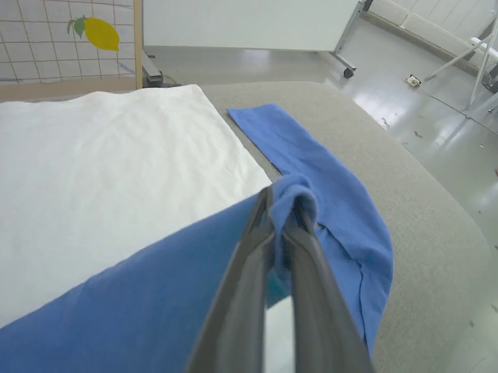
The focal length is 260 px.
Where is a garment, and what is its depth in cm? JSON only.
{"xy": [351, 230], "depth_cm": 28.7}
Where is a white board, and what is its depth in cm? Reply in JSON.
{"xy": [257, 23], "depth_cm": 113.9}
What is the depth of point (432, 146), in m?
1.452
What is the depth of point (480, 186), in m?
1.356
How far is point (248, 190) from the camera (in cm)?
29.2
